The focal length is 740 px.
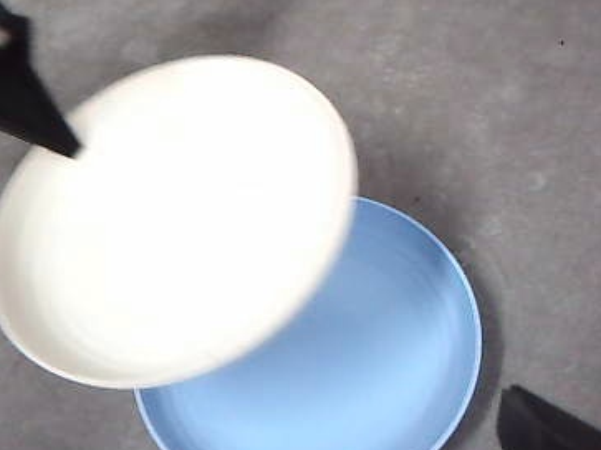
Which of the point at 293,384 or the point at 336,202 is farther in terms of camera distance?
the point at 293,384

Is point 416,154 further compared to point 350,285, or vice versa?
point 416,154

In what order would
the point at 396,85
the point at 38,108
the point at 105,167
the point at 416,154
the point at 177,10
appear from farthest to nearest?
the point at 177,10 → the point at 396,85 → the point at 416,154 → the point at 105,167 → the point at 38,108

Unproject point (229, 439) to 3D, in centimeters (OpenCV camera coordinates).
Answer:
(-4.0, 12.0, 41.6)

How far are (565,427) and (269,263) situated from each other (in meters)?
0.272

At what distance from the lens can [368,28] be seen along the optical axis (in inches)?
23.54

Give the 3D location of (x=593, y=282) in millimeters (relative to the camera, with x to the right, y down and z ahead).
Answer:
(165, 33, 445)

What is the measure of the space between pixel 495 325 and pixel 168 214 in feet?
0.646

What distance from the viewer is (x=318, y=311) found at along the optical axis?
0.458 metres

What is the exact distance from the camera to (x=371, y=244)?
0.470m

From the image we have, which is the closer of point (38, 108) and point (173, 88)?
point (38, 108)

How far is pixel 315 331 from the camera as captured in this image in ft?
1.476

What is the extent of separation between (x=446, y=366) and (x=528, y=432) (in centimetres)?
31.2

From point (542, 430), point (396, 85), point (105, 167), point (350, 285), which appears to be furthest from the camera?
point (396, 85)

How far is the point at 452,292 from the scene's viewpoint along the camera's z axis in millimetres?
435

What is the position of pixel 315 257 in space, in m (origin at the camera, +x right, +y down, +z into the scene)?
(0.007, 0.016, 0.363)

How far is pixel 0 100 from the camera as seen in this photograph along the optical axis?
374 millimetres

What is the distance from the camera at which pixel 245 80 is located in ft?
1.333

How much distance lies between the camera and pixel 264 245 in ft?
1.249

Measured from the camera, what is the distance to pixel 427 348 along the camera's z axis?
43.1 cm

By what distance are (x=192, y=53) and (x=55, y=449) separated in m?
0.337

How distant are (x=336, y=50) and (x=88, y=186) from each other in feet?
0.837

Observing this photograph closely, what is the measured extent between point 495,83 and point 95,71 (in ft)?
1.060
